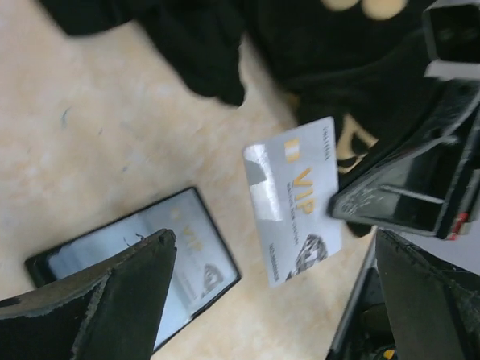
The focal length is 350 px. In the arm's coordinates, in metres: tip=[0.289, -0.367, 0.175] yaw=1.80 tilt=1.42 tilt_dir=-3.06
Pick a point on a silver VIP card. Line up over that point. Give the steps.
Silver VIP card: at (290, 161)
Going straight down, the gripper lands at: (112, 296)
Offset right in the picture: about 0.010 m
Offset up in the picture: about 0.044 m
Picture right, in the arm's axes = (cos(yaw), sin(yaw)) = (cos(1.80), sin(1.80)) = (-0.227, 0.974)
Picture up, in the arm's axes = (-sin(yaw), cos(yaw)) = (-0.974, -0.227)
Move = offset right * picture right + offset up * picture up = 0.010 * (-0.227, 0.974) + 0.044 * (-0.974, -0.227) = (-0.045, 0.000) m
Goal = tip + move = (0.289, -0.367) + (-0.045, 0.000) = (0.244, -0.367) m
Distance to move = sqrt((-0.045)^2 + 0.000^2) = 0.045 m
Lined up before moving (within 0.02 m)? 0.045 >= 0.02, so no
